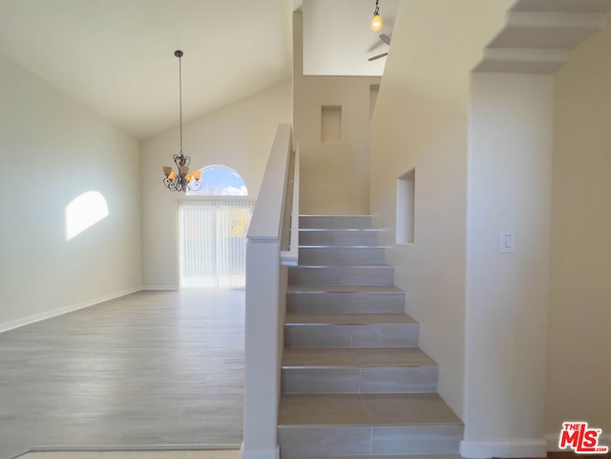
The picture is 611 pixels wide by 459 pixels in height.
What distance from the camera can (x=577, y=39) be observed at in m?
1.29

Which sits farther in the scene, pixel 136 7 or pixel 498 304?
pixel 136 7

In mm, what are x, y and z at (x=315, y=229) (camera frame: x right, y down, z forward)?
(117, -6, 3215)

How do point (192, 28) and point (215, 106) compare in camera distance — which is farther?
point (215, 106)

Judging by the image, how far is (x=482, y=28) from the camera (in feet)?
4.46

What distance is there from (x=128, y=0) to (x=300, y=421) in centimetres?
469

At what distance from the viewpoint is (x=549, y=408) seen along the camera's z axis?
5.18ft

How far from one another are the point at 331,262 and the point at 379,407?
1.42m

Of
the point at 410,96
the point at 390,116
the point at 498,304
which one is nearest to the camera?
the point at 498,304

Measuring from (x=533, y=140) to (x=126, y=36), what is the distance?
480 centimetres

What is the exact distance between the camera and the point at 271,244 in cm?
140

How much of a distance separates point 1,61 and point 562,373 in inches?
253

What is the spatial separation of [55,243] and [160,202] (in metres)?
2.34

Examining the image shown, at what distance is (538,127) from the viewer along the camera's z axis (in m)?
1.49

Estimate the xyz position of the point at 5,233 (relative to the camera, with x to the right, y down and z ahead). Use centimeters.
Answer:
(-389, 6, 356)

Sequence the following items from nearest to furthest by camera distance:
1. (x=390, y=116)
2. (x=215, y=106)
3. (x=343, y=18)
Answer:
1. (x=390, y=116)
2. (x=343, y=18)
3. (x=215, y=106)

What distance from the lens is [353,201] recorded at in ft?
15.6

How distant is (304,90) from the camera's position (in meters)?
4.70

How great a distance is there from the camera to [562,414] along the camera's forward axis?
1.59m

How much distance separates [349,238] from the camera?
122 inches

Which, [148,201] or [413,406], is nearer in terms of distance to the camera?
[413,406]

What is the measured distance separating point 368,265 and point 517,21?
209 centimetres

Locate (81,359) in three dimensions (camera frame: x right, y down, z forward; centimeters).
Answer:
(-224, 129, 275)
